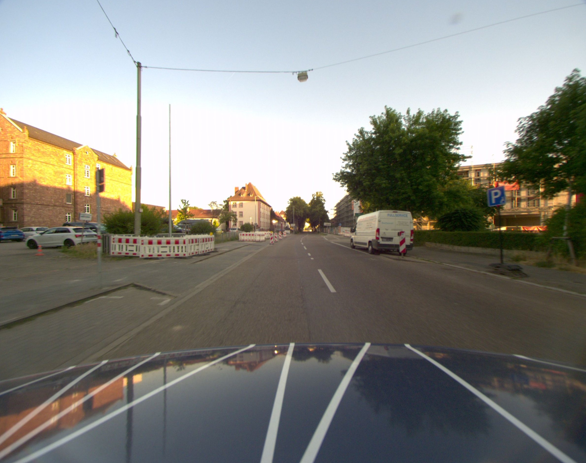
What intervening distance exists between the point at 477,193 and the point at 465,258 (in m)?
22.5

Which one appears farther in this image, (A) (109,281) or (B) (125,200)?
(B) (125,200)

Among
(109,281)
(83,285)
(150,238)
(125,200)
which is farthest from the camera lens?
(125,200)

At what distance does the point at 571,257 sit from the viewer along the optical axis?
7719 millimetres

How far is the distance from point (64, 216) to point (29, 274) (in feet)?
165

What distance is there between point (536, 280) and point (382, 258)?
560 cm

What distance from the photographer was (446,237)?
15698 mm

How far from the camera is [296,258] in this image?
42.6ft

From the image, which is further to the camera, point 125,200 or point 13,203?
point 125,200

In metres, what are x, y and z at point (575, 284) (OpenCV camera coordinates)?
(8.09, 1.51, 6.41)

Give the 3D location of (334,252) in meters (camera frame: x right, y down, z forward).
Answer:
(2.91, 1.43, 15.60)

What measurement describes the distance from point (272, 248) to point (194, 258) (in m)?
7.72

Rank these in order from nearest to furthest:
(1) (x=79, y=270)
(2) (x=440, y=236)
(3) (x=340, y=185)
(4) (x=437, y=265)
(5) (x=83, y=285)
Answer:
(5) (x=83, y=285)
(1) (x=79, y=270)
(4) (x=437, y=265)
(2) (x=440, y=236)
(3) (x=340, y=185)

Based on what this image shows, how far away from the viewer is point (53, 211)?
137 feet

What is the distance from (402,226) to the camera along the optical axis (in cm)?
1199

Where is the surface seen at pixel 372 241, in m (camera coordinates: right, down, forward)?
(4.49, 0.59, 12.66)

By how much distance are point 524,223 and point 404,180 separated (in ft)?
151

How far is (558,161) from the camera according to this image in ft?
26.0

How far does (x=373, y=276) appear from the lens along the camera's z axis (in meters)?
7.62

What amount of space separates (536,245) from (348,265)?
27.4 feet

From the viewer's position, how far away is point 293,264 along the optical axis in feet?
35.0

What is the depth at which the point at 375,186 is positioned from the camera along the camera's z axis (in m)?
17.2

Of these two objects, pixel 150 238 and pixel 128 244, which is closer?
pixel 128 244
